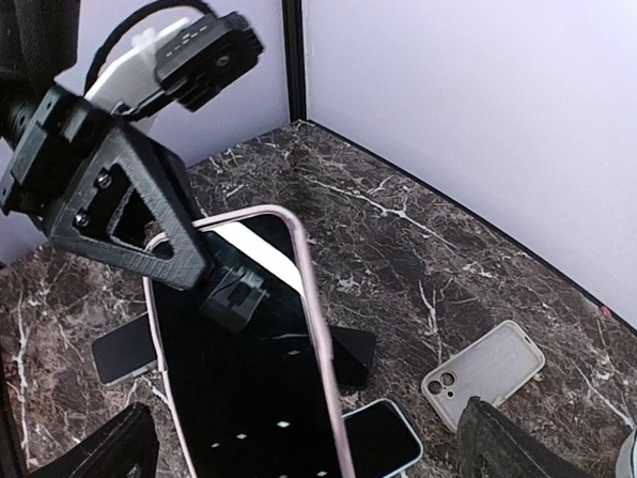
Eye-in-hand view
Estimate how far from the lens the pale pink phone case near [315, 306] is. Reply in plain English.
I'd estimate 13.7 centimeters.
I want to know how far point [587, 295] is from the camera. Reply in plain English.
It's about 45.3 centimeters away.
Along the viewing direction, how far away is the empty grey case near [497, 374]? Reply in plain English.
I'd say 35.7 centimeters.
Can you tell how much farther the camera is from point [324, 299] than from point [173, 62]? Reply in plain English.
by 29.3 centimeters
